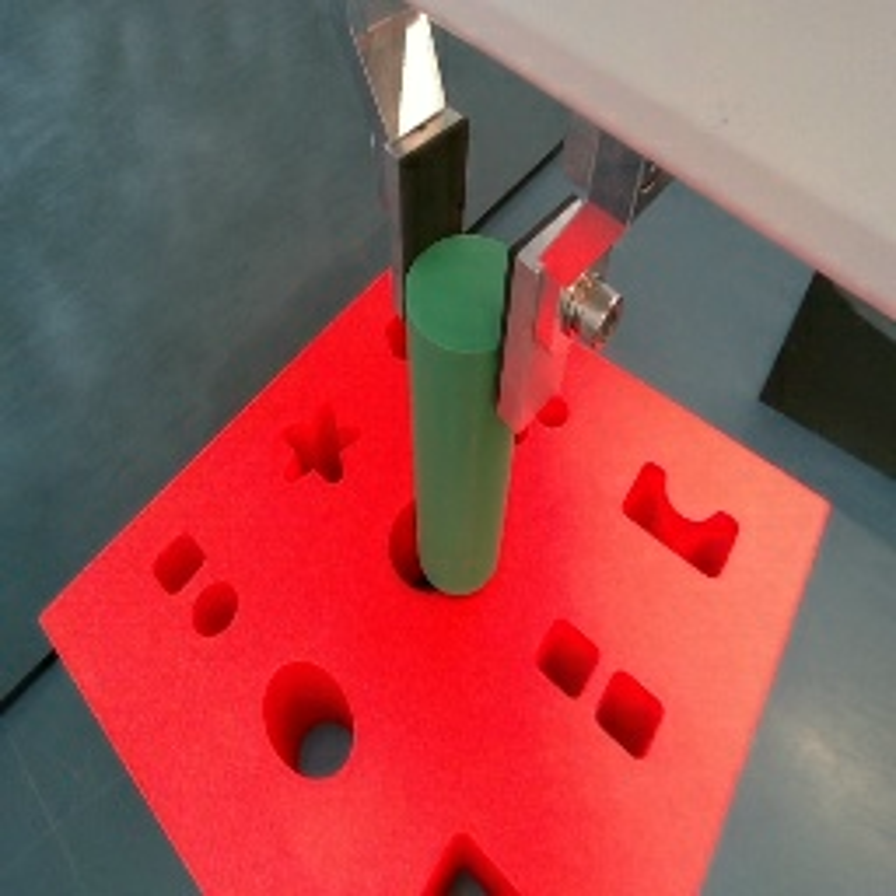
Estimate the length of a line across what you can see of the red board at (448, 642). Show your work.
Actual size ≈ 24.7 cm
Edges: (130, 527), (746, 750)
Apparent size = √((746 - 130)² + (750 - 527)²) = 655 px
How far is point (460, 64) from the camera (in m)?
0.40
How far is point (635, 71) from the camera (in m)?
0.07
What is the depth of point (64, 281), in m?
0.27
